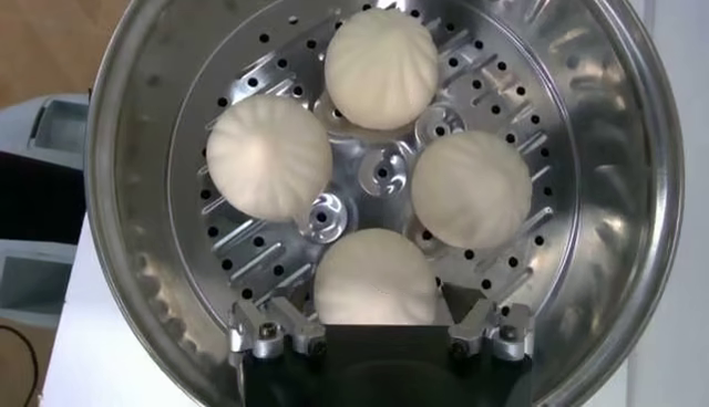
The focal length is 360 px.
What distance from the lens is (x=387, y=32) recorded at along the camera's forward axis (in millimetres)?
212

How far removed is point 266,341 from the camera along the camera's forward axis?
13.8cm

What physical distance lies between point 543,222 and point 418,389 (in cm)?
17.4

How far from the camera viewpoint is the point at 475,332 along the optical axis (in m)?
0.150

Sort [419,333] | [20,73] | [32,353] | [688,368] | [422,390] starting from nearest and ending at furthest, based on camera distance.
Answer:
[422,390], [419,333], [688,368], [32,353], [20,73]

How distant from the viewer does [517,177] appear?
208mm

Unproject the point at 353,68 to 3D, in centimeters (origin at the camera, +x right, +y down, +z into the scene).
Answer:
(-0.3, -8.2, 21.5)

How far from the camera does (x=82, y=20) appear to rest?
114.6cm

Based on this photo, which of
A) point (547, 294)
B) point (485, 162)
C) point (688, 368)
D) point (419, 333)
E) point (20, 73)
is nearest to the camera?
point (419, 333)

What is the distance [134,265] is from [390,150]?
0.543 feet

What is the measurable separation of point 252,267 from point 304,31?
6.62 inches

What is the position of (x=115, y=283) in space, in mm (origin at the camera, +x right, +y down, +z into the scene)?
(-108, 35, 160)

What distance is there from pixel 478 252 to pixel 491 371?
0.119 meters

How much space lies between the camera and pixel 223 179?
0.208 meters

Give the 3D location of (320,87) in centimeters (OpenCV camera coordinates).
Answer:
(-2.7, -8.2, 25.3)

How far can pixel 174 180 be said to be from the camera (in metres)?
0.234

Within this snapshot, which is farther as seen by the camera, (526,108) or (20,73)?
(20,73)

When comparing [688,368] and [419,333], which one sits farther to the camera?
[688,368]

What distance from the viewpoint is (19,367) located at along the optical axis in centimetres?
83.1

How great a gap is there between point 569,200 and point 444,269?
3.97 inches

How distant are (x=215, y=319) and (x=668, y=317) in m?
0.424

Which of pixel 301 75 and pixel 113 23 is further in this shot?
pixel 113 23

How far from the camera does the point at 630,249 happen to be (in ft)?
0.611
